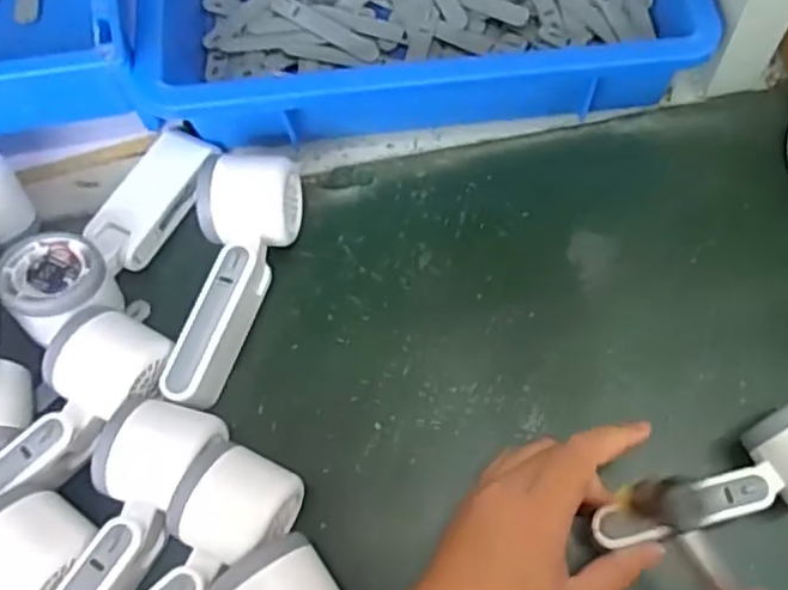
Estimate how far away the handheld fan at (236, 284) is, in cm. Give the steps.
Opposite edges: (256, 151), (206, 410)
Physical span ~ 16.9 cm
Apparent span = sqrt((256 - 206)**2 + (410 - 151)**2) = 264 px
Focal length ~ 700 px
Distance from the camera = focal length * physical span / apparent span = 700 * 16.9 / 264 = 44.8 cm
